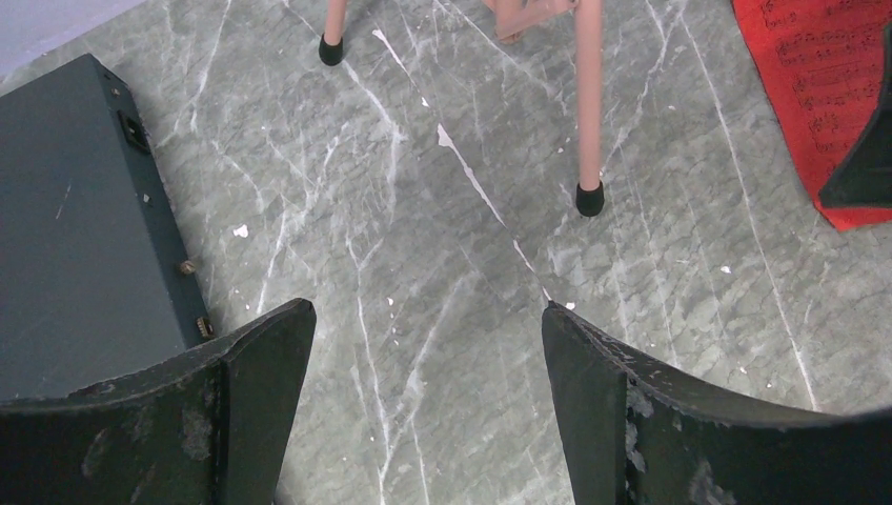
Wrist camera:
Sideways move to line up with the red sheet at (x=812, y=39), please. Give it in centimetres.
right 29.2
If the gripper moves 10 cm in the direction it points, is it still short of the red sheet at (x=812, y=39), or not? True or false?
true
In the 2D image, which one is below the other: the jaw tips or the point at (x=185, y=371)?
the point at (x=185, y=371)
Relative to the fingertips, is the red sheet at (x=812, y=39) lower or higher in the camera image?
higher
